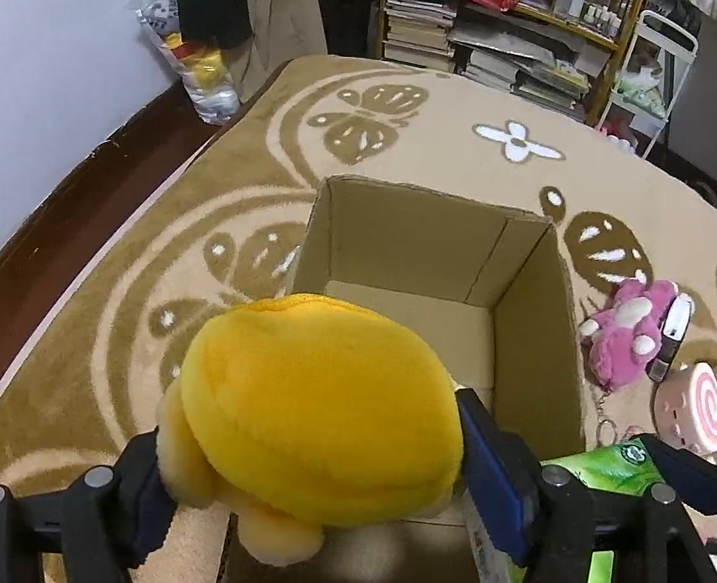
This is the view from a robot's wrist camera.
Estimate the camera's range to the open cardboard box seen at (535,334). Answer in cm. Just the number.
22.7
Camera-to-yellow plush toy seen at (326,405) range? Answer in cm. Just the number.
8.6
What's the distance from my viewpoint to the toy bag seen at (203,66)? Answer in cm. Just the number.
93.1
